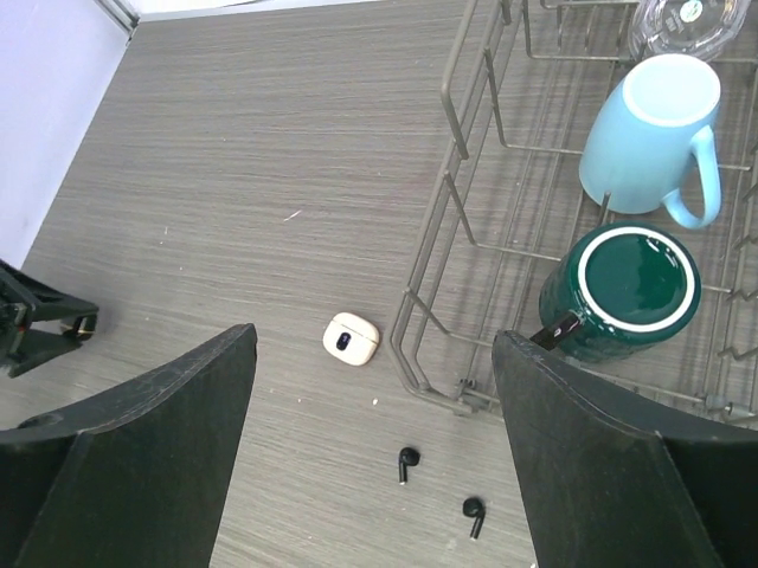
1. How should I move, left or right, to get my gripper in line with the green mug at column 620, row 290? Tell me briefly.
Easy: right.
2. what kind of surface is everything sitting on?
it's a grey surface with a wood-grain look.
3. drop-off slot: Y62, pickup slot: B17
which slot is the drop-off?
the drop-off slot is Y62.
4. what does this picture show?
a gripper's view of a tabletop with a wire rack of upside-down mugs, a small cream-white case and two black earbuds.
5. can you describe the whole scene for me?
a wire rack on the right holds a light blue mug, a dark green mug and a clear glass or plastic container. to the left of it, a small cream-white case and two black earbuds lie on a grey wood-grain surface. dark gripper fingers show at the bottom, and part of another black gripper pokes in from the left.
